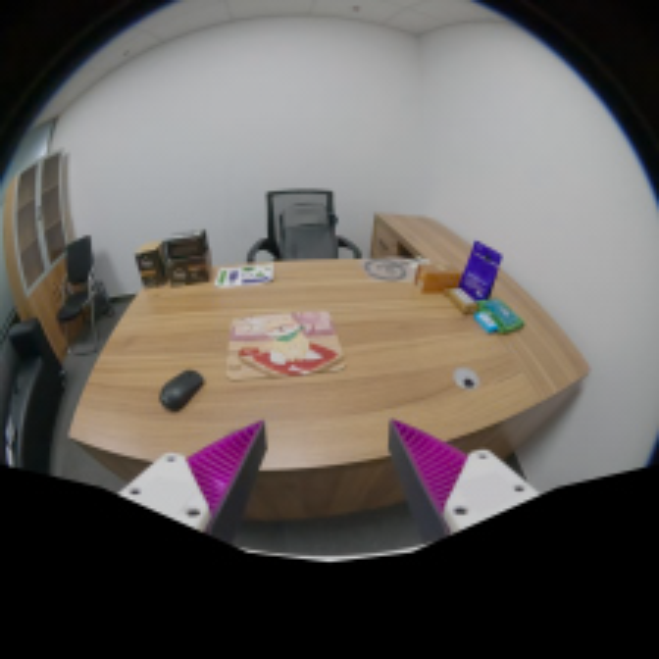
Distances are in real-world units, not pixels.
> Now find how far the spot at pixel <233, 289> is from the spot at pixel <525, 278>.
around 1.288 metres
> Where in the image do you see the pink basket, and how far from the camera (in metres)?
pink basket not visible
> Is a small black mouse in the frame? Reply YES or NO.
YES
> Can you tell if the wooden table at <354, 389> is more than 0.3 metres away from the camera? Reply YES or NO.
YES
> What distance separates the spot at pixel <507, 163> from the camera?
around 0.870 metres
